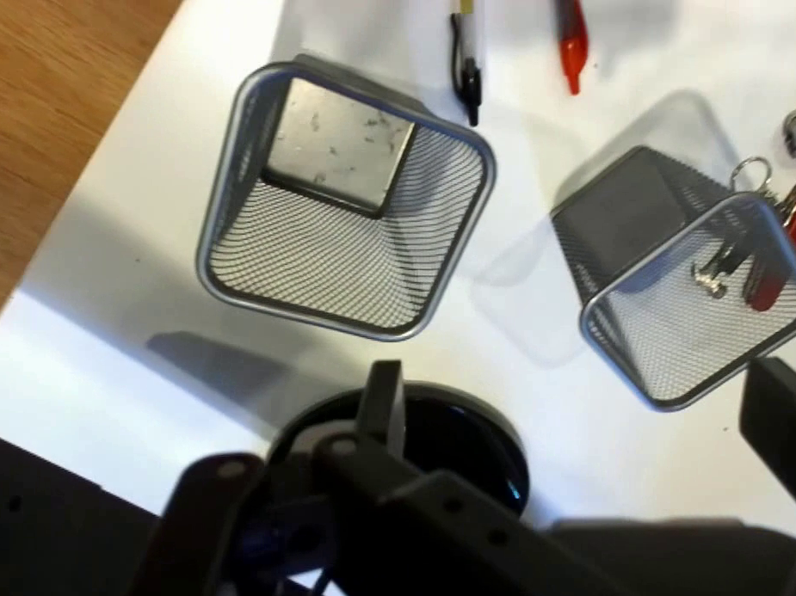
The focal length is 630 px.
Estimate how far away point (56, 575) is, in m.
0.25
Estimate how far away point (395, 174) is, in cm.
34.8
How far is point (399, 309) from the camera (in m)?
0.28
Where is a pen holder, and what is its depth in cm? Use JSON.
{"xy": [352, 186], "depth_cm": 34.9}
